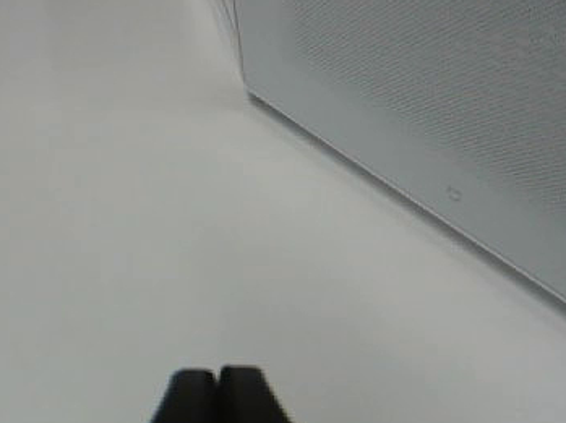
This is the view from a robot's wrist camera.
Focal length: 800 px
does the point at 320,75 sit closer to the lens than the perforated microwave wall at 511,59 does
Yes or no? No.
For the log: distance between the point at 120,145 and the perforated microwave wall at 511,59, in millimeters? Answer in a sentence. The perforated microwave wall at 511,59 lies at a distance from the point at 120,145 of about 280 mm.
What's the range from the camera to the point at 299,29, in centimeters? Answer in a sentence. Relative to the camera, the point at 299,29 sits at a depth of 45.5 cm.
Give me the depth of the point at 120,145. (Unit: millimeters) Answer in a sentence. The point at 120,145 appears at a camera distance of 534 mm.
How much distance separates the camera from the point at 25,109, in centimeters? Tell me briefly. The point at 25,109 is at a depth of 56.8 cm.
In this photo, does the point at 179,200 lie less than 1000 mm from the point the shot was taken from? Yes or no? Yes.
